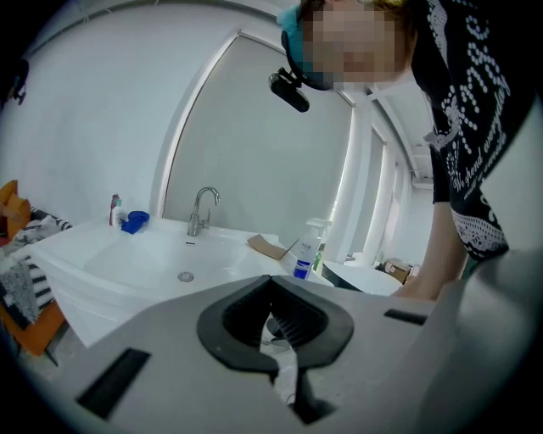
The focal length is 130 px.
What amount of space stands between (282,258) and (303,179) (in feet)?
2.43

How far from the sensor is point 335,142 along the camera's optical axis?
1.17 metres

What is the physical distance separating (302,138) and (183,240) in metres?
1.14

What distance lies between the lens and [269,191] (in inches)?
38.04

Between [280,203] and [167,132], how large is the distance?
0.89 meters

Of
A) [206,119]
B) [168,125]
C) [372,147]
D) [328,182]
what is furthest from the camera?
[372,147]

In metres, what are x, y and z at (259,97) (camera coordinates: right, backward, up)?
(-0.081, -0.768, 0.901)

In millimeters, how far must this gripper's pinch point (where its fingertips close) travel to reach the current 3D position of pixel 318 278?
434

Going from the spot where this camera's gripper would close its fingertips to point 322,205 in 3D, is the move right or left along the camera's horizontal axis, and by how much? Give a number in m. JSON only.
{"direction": "right", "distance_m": 0.537}

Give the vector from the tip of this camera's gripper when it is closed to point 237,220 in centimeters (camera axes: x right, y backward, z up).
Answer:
(-24.5, -79.6, 1.0)

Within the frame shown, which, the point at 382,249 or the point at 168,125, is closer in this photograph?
the point at 168,125

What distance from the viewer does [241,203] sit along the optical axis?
89.3cm

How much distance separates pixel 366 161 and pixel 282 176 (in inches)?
42.26

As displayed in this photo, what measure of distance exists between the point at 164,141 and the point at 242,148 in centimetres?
48.8

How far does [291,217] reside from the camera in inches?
43.53

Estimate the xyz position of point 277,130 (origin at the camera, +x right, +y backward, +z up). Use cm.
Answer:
(6.4, -88.8, 65.9)

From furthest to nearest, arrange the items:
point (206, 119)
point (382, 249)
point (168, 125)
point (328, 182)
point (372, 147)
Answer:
point (382, 249) > point (372, 147) > point (328, 182) > point (206, 119) > point (168, 125)

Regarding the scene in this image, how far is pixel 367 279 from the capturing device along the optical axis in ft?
2.60

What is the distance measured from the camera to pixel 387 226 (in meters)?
1.94

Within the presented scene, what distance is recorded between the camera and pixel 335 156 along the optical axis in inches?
47.14

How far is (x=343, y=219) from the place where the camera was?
1239 mm

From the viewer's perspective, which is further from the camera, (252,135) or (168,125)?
(252,135)

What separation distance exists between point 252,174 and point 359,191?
1.13 metres

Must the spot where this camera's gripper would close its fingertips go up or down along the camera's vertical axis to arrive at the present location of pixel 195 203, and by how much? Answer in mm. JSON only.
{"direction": "up", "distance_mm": 106}

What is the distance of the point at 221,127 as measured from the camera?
72.3 centimetres

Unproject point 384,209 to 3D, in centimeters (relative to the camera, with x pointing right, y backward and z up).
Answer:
(192.9, -170.3, 8.6)

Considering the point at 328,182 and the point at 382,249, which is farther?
the point at 382,249
